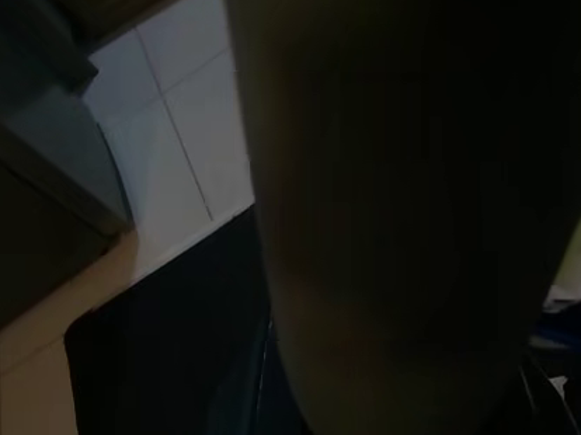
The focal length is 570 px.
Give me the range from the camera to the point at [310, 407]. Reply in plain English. Its depth is about 6.5 centimetres.
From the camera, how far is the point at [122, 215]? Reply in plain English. The depth is 116.7 centimetres.
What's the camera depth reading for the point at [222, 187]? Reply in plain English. The point at [222, 187] sits about 113.3 centimetres away.
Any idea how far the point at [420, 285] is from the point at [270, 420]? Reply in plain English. That's roughly 2.5 centimetres.
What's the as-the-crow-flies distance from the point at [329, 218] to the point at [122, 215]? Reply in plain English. Somewhere around 116.4 centimetres.
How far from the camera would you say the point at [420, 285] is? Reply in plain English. The camera is 5.3 centimetres from the point at [420, 285].
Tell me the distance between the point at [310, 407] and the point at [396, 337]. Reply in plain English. Best guess: 1.4 centimetres.
